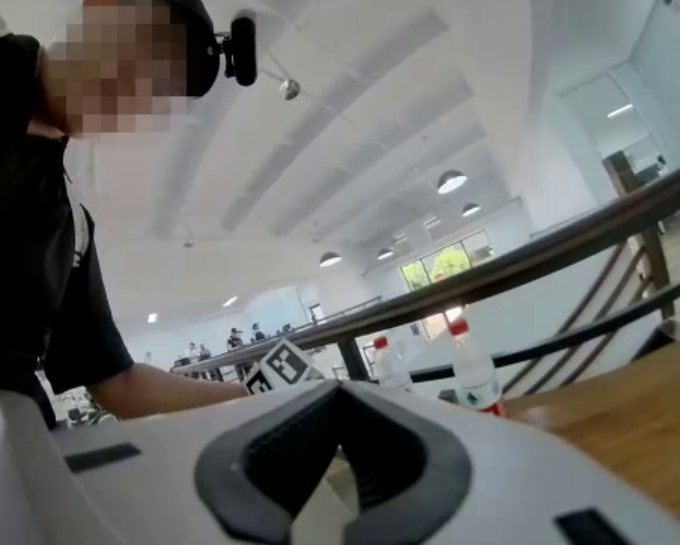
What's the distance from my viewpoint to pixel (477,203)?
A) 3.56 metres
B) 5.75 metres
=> B
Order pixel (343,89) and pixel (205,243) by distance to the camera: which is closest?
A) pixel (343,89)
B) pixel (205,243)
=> A
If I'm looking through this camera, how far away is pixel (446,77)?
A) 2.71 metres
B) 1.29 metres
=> A
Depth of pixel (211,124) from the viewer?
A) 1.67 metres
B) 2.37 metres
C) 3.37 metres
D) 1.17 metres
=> B
